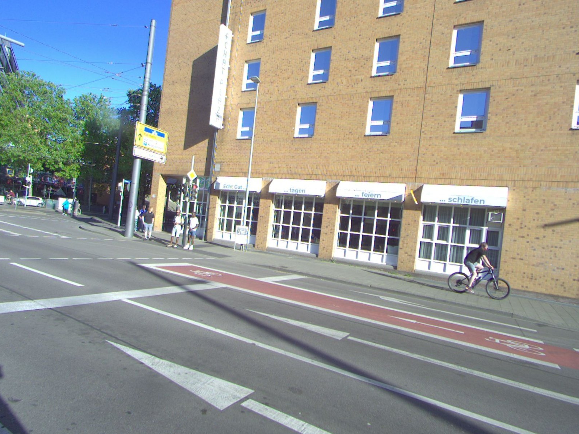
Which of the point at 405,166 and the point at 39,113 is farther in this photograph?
the point at 39,113

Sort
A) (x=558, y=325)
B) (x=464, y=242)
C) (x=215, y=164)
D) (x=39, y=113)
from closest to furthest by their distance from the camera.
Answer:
(x=558, y=325)
(x=464, y=242)
(x=215, y=164)
(x=39, y=113)

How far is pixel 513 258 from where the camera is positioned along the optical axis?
1438 cm

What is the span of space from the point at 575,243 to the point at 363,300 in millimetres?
9350

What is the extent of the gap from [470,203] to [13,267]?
604 inches

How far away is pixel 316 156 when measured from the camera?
18667 mm

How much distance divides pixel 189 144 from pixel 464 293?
1787cm

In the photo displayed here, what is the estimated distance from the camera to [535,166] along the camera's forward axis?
1433 centimetres

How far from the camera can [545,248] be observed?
550 inches

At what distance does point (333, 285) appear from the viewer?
11.7 meters

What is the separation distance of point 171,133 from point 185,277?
17.2 metres

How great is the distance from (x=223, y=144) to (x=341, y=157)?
763 cm

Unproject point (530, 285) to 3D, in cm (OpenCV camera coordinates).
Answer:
(914, 251, 1409)

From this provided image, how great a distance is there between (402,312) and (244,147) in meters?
14.7

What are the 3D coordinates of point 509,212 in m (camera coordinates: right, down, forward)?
(8.65, -0.17, 14.59)

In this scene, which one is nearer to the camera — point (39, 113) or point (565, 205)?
point (565, 205)

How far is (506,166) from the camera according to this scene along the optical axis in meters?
14.8

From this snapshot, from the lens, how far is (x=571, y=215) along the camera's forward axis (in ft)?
44.9

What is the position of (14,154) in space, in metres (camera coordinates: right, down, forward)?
(-38.93, -8.49, 48.67)

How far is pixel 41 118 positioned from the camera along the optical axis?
174ft

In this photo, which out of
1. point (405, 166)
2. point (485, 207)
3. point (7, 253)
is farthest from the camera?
point (405, 166)

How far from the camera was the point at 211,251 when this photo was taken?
17322mm

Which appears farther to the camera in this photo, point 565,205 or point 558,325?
point 565,205
